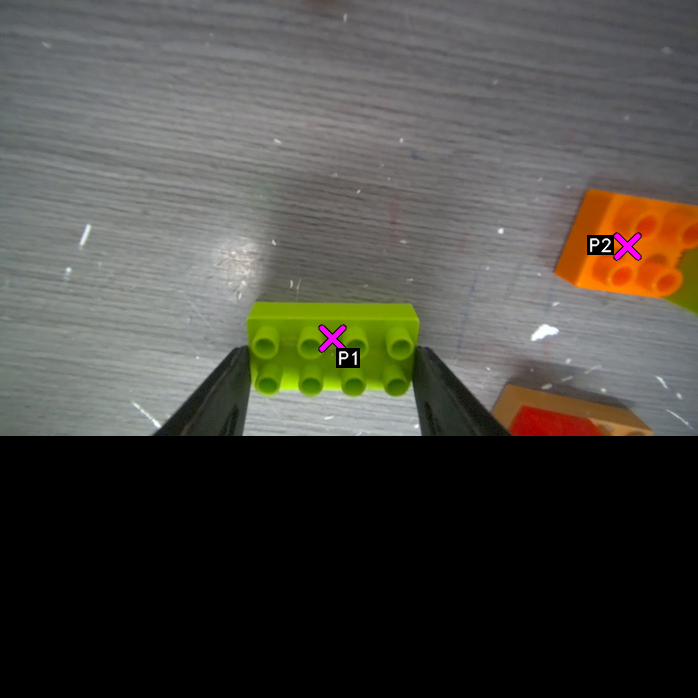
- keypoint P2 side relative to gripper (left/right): Right
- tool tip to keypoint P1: 1.2 centimetres
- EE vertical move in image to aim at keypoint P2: Up
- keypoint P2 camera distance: 8.0 centimetres
